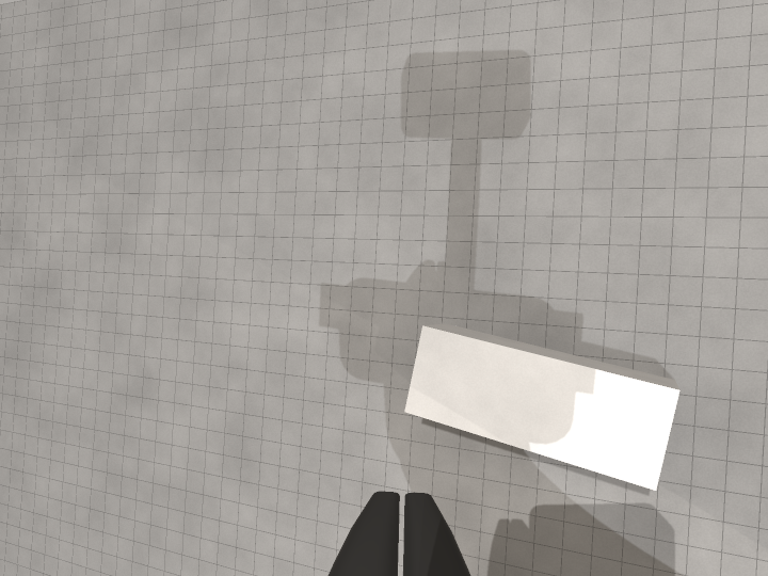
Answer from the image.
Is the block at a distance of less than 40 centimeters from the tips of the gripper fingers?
yes
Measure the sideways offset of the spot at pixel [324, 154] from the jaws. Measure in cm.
left 5.4
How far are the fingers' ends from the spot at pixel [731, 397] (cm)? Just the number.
23.4
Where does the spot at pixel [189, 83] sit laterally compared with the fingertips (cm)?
left 15.7
